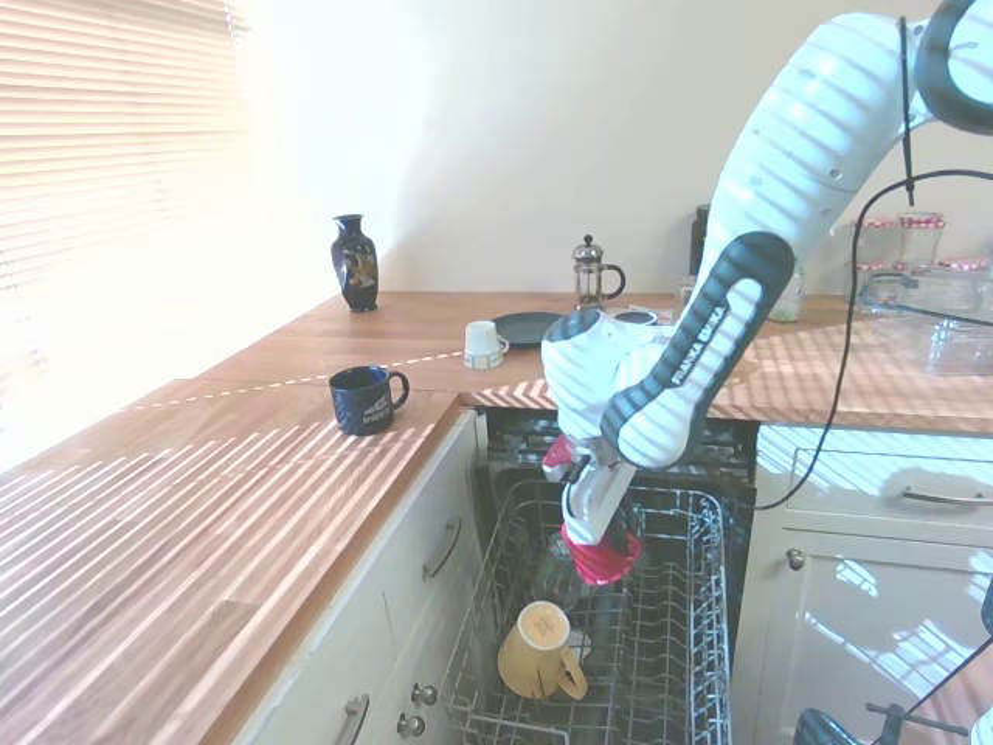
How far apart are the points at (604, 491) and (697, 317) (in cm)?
29.0
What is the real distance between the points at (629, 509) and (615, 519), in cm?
2.9
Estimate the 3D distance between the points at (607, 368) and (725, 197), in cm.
22.0
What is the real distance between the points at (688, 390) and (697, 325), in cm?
6.4
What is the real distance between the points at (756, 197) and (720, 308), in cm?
9.5
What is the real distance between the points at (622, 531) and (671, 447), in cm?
27.8
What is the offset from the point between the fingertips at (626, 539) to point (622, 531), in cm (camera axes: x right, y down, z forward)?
-1.0, -1.8, -2.8
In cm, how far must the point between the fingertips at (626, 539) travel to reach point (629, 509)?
5.4
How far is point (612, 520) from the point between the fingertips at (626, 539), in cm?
5.6
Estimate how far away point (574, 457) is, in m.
0.754
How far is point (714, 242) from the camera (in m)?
0.543
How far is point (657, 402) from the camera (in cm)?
58.0
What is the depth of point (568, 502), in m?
0.708
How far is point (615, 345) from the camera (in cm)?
67.4
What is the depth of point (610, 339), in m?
0.671
